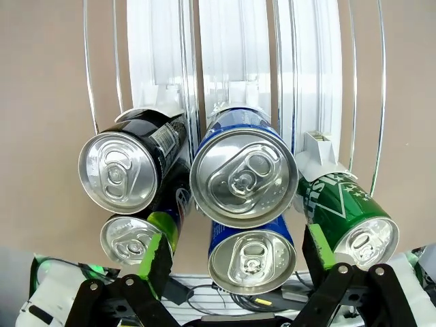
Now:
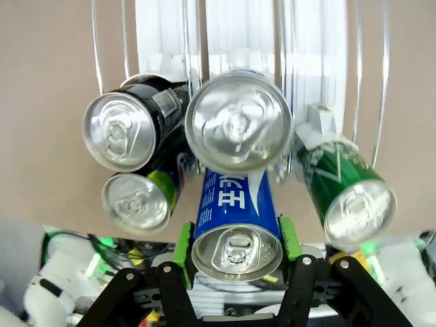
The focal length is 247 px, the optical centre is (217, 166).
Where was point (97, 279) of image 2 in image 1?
hidden
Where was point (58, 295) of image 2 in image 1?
[49, 323]
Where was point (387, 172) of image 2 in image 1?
[382, 194]
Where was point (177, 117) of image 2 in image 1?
[175, 152]
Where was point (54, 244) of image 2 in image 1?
[43, 270]
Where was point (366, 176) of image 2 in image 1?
[370, 212]
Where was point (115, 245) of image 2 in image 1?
[105, 272]
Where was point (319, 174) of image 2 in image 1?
[321, 208]
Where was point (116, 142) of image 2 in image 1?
[114, 183]
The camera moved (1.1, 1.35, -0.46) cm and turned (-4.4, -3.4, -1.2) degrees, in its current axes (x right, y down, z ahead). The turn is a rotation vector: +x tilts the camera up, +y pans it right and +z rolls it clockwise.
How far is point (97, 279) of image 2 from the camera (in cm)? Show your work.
Same point in image 1: hidden, so can't triangulate
Depth ≈ 53.5 cm
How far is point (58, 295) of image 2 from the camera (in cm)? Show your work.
Same point in image 1: (49, 323)
Lens distortion: too large to triangulate
Depth ≈ 40.5 cm
